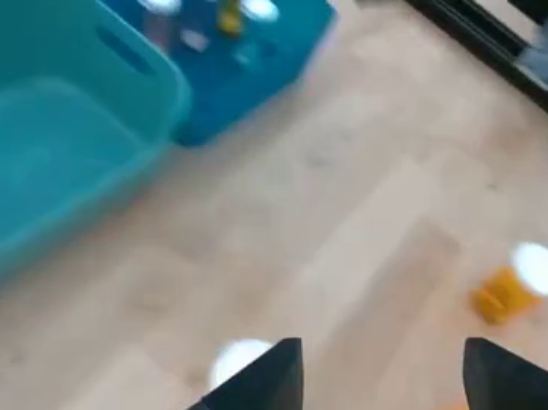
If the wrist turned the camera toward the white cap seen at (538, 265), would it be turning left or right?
Right.
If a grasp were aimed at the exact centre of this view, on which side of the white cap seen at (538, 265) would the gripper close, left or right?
Left.
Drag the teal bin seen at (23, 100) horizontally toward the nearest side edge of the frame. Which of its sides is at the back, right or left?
Right.
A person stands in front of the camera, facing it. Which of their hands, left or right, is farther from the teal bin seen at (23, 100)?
Left.
